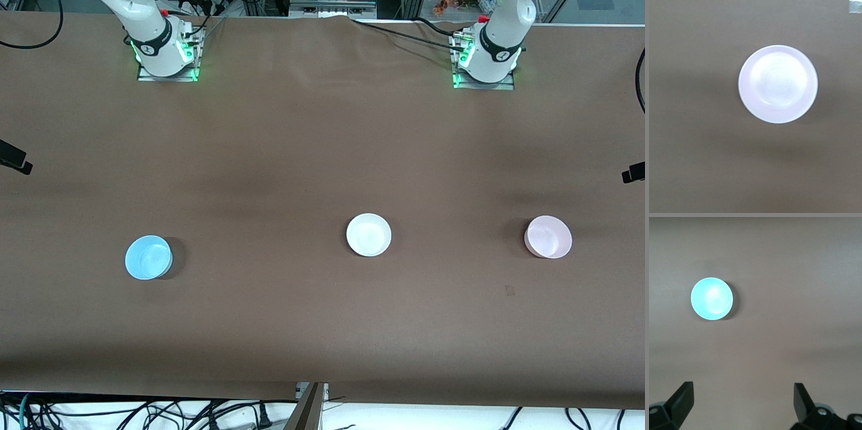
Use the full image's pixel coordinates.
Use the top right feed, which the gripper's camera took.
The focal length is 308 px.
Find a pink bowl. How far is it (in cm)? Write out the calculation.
Position in the image: (778, 84)
Edges: (737, 84), (818, 84)
Apparent span = 818 - 737 = 81 px
True span ≈ 12.6 cm
Depth = focal length · true span / apparent span = 308 · 12.6 / 81 = 47.9 cm
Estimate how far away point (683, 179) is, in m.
0.57
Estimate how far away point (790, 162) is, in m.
0.56
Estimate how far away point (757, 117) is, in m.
0.53
